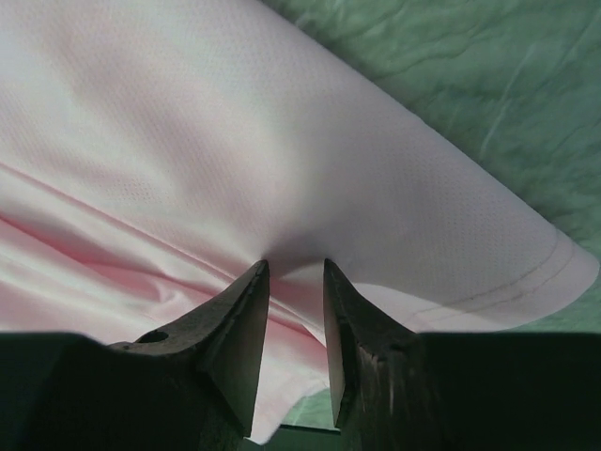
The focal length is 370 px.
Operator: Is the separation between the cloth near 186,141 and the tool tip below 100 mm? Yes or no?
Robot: Yes
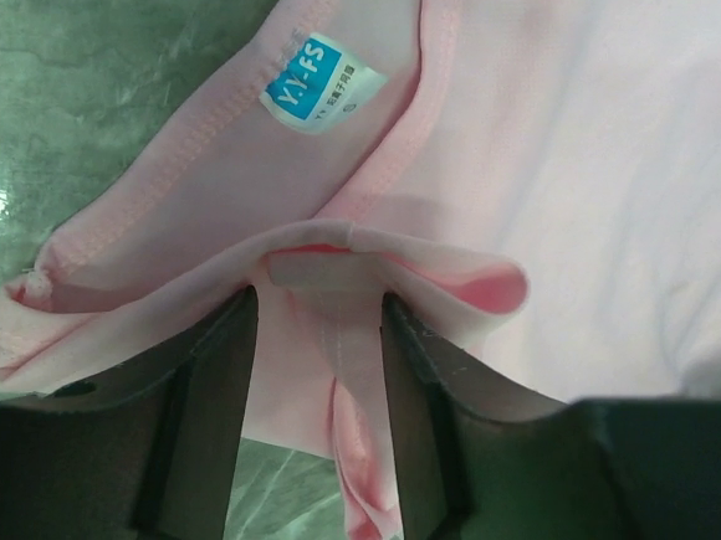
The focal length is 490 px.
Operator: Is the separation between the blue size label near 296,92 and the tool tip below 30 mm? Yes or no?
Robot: No
